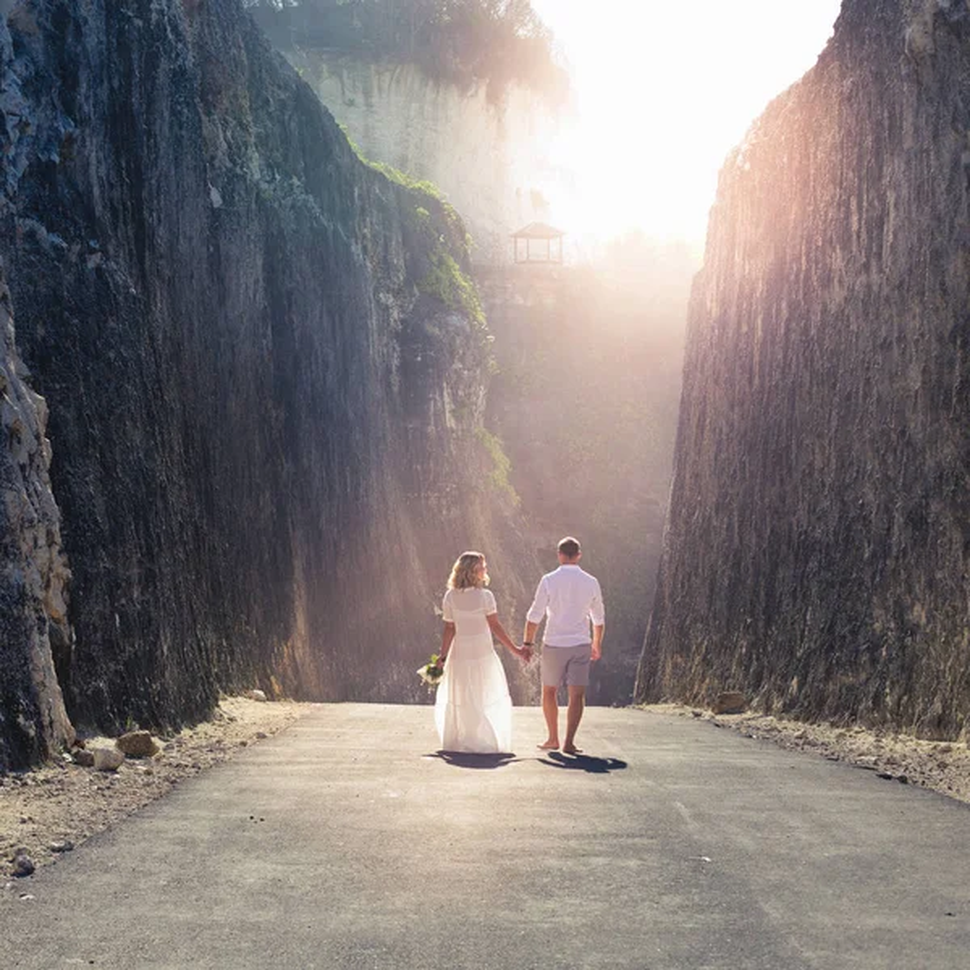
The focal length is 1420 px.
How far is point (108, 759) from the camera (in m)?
10.18
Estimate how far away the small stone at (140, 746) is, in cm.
1125.0
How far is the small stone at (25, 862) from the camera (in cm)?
686.7
